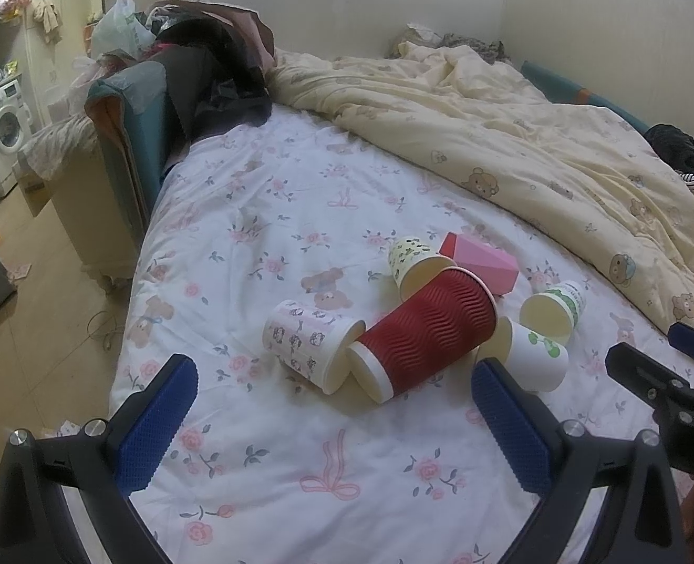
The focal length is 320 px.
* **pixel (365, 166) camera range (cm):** 56.6
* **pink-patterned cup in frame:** yes
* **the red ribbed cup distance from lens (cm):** 25.7
